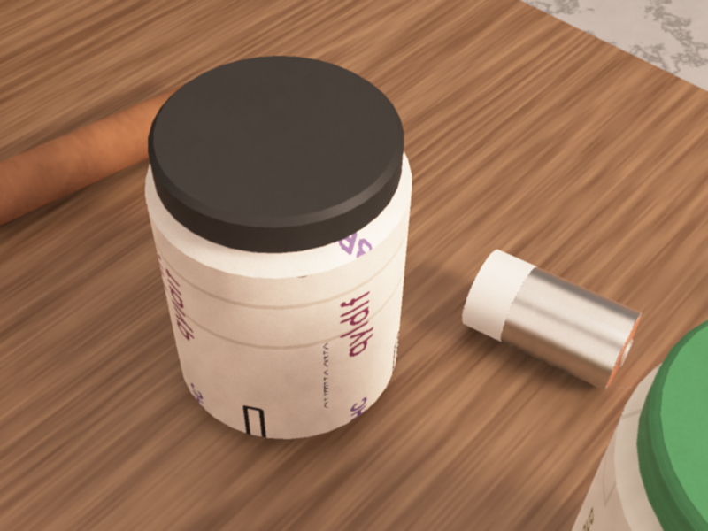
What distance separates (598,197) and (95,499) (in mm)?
258

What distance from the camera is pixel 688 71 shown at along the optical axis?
2.004 m

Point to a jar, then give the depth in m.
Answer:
[281, 241], 0.270 m

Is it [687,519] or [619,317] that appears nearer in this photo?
[687,519]

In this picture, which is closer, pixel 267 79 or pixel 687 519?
pixel 687 519

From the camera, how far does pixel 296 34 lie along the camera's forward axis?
518mm

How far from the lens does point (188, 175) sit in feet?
0.904

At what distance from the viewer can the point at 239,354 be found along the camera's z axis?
1.012 ft

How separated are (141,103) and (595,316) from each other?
0.229m

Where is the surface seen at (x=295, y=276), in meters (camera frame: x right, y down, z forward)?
(-0.017, 0.003, 0.277)

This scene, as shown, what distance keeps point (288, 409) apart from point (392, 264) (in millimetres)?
67

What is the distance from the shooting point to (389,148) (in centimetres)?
28.5

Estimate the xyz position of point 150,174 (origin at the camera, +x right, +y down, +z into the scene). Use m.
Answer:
(-0.065, -0.029, 0.302)

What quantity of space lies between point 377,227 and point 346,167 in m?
0.021

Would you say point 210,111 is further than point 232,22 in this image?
No

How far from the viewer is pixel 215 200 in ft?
0.883

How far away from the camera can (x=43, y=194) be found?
0.414m

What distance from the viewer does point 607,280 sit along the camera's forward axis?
0.406 metres
